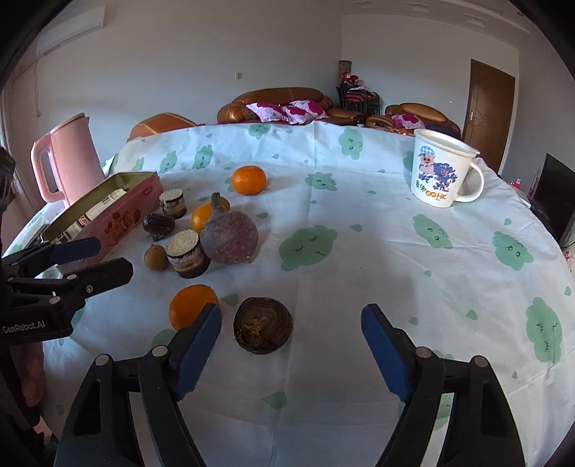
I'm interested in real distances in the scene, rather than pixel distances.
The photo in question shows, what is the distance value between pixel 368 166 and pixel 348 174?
4.7 centimetres

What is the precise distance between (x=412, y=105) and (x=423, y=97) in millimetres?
353

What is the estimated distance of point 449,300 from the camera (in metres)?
0.150

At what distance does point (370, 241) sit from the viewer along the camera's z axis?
0.684 feet

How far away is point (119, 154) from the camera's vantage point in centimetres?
40.7

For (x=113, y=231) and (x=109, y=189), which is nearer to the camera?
(x=113, y=231)

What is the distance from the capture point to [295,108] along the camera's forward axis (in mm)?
2426

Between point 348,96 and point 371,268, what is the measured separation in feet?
13.550

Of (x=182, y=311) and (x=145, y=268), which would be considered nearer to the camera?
(x=182, y=311)

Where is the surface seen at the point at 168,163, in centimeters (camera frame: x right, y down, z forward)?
(-26.2, -18.1, 39.9)

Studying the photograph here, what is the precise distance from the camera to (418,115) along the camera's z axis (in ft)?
8.681

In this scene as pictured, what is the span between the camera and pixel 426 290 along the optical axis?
16.1 cm

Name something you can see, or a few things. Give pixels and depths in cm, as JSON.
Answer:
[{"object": "purple fruit", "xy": [230, 236], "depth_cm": 16.2}, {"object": "cartoon mug", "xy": [440, 168], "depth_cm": 22.5}, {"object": "orange", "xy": [190, 305], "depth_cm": 12.8}, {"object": "dark brown round fruit", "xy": [263, 330], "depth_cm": 12.3}]

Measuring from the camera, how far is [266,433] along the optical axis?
0.294 ft

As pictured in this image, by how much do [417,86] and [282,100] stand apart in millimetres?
2453

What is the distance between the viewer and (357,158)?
0.347 meters

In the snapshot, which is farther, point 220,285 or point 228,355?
point 220,285

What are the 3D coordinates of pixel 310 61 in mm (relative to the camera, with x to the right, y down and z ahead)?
(337, -3142, 2730)
